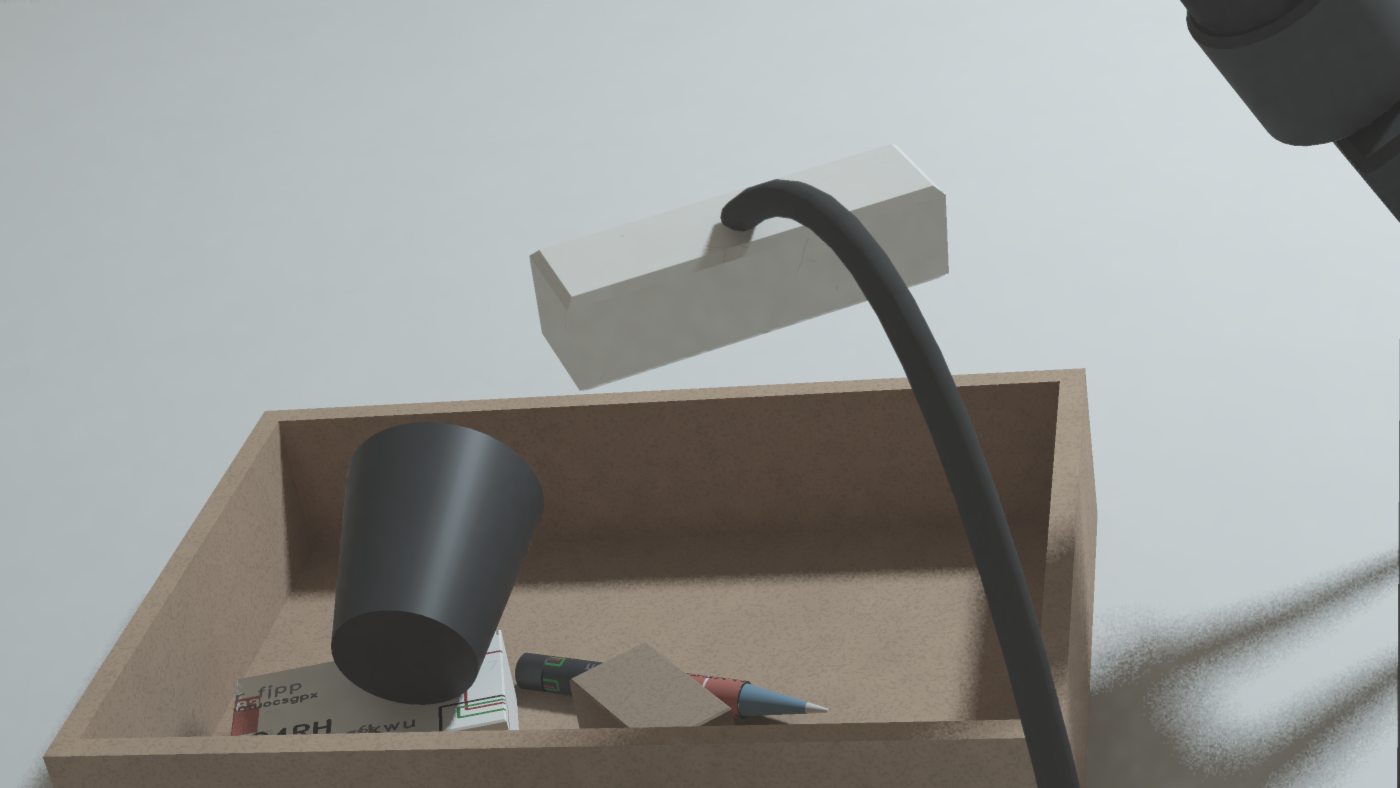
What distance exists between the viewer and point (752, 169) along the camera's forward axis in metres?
1.475

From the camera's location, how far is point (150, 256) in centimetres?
149.8

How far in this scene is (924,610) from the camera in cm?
102.4

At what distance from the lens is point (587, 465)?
109.5 centimetres

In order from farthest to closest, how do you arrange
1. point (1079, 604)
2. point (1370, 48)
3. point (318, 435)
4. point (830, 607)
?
point (318, 435)
point (830, 607)
point (1079, 604)
point (1370, 48)

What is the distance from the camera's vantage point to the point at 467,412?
109.2 centimetres

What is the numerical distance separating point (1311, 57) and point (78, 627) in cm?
61.9

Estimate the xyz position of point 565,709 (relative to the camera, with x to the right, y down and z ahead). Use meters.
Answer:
(-0.056, 0.132, 1.001)

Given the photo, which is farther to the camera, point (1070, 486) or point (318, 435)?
point (318, 435)

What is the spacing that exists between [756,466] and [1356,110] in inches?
12.95

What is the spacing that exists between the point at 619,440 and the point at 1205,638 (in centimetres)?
27.6

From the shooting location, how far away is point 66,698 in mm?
1071

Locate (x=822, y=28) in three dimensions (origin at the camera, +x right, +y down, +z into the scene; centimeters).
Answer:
(8.5, -25.5, 167.2)

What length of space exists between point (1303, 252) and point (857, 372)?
0.820 ft

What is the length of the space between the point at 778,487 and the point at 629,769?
253 millimetres

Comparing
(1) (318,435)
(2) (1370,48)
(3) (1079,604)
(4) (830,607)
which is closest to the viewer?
(2) (1370,48)

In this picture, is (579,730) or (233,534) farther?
(233,534)

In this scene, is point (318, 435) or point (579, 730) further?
point (318, 435)

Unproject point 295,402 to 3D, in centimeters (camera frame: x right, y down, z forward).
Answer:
(-21.8, 0.5, 129.2)

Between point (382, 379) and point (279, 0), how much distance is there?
2.319 feet

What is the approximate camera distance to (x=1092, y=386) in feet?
3.860

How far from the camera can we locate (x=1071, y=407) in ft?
3.320

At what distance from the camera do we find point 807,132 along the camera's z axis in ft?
4.963
